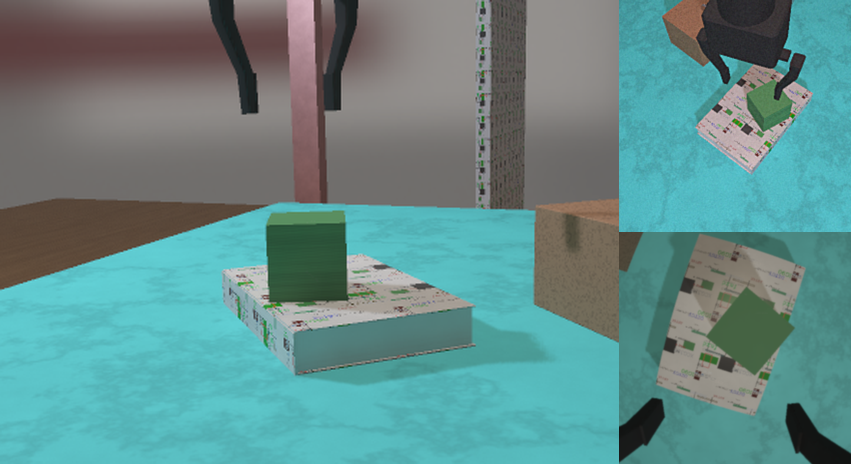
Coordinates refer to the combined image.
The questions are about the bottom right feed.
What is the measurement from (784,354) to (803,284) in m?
0.09

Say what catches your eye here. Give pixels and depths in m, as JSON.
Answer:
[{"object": "cube", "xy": [750, 331], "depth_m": 0.172}, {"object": "book", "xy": [704, 307], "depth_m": 0.222}]

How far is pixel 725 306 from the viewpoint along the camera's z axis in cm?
22.1

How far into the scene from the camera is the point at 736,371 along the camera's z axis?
233 mm

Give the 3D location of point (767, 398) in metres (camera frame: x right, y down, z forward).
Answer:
(0.042, 0.066, 0.267)

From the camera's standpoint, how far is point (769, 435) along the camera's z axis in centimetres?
27.8

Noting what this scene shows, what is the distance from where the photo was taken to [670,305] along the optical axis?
0.817ft

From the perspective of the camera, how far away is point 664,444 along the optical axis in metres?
0.29

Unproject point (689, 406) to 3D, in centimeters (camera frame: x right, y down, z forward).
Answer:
(-6.1, 7.9, 27.3)

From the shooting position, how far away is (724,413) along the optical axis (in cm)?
27.3

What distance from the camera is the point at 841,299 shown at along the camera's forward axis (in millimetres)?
241

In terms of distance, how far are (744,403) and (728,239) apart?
0.20 m

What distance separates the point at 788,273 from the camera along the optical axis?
0.21m
